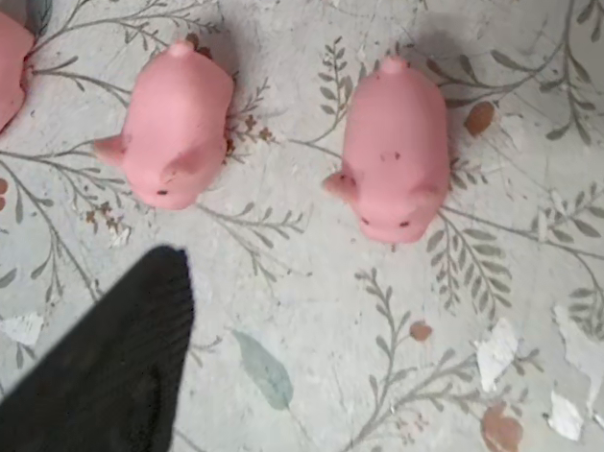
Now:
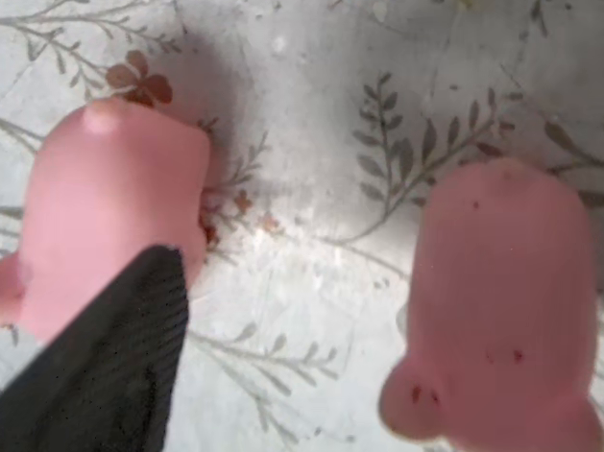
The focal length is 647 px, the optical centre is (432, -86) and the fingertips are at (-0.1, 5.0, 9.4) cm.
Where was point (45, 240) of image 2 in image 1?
[142, 118]
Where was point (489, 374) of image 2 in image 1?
[382, 168]
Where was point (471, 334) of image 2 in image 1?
[372, 143]
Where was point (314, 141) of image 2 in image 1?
[295, 80]
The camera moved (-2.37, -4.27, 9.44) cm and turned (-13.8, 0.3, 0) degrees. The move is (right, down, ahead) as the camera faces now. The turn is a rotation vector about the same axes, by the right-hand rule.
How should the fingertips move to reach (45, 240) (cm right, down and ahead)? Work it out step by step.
In image 1: (142, 118)
Lens distortion: small
With the camera's turn undone = (142, 118) rotated by (13.8, -0.3, 0) degrees = (151, -44)
Shift in y = -44 - 240 = -284 px
Pixels from centre = -44 - (-86) = 42 px
Depth = (focal length × move down - pixels from centre × move ahead) / shift = (647 × (-4.27) - 42 × 9.44) / (-284) = (-2762.69 - 396.48) / (-284) = -3159.17 / (-284) = 11.1 cm
Right of the camera ≈ -6.6 cm
Down from the camera ≈ 5.3 cm
From the fingertips = (right, down, depth) - fingertips = (-6.6, 5.3, 11.1) - (-0.1, 5.0, 9.4) = (-6.5, 0.3, 1.7) cm
Would closing now pinch that exact spot? no
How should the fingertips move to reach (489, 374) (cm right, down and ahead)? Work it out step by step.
In image 1: (382, 168)
Lens distortion: small
With the camera's turn undone = (382, 168) rotated by (13.8, -0.3, 0) degrees = (382, 1)
Shift in y = 1 - 374 = -373 px
Pixels from centre = 1 - (-86) = 87 px
Depth = (focal length × move down - pixels from centre × move ahead) / shift = (647 × (-4.27) - 87 × 9.44) / (-373) = (-2762.69 - 821.28) / (-373) = -3583.97 / (-373) = 9.6 cm
Right of the camera ≈ 0.9 cm
Down from the camera ≈ 6.4 cm
From the fingertips = (right, down, depth) - fingertips = (0.9, 6.4, 9.6) - (-0.1, 5.0, 9.4) = (1.0, 1.4, 0.2) cm
Would closing now pinch that exact spot? maybe
